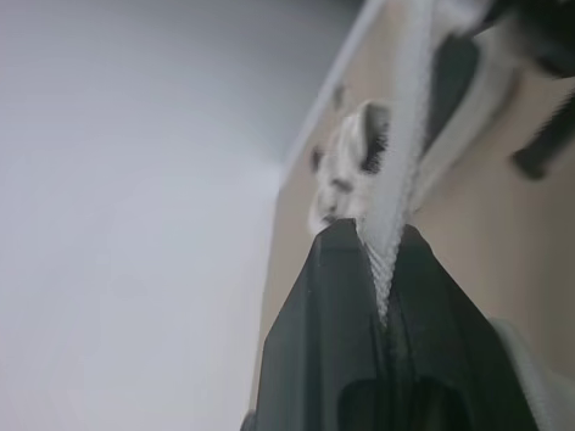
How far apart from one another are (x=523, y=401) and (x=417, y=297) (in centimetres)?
1.8

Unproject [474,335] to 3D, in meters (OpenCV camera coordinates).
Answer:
(0.025, 0.016, 0.062)

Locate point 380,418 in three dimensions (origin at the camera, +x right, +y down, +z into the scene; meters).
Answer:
(0.012, 0.026, 0.060)

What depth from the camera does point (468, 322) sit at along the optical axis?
6.3 cm

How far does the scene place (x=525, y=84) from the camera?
279 millimetres

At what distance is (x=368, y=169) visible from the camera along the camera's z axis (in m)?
0.359

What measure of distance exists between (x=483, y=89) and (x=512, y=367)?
26.1 cm

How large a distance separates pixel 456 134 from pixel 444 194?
0.047m

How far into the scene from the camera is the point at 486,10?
0.119 m

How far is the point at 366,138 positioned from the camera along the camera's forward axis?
0.374 metres

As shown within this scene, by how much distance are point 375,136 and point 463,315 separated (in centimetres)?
32.7

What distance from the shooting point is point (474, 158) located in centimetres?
31.1

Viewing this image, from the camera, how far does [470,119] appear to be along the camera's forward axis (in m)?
0.299

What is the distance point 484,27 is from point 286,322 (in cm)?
10.1

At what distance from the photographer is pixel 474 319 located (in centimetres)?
6.3

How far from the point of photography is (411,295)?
0.065 metres

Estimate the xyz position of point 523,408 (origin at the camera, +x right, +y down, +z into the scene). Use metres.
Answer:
(0.028, 0.023, 0.056)
